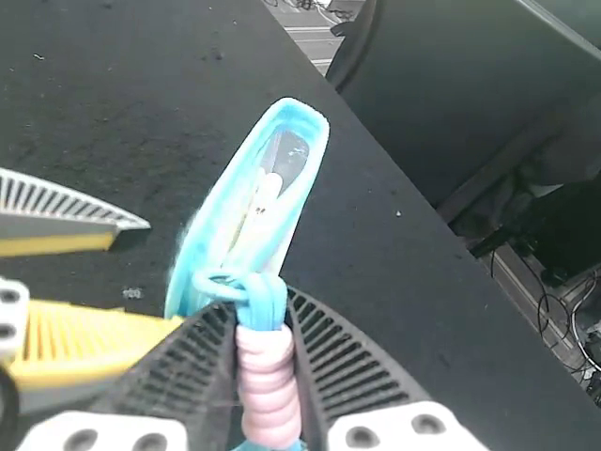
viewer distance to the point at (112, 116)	424 mm.
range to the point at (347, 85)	856 mm.
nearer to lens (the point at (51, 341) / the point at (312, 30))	The point at (51, 341).
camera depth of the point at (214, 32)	547 mm.
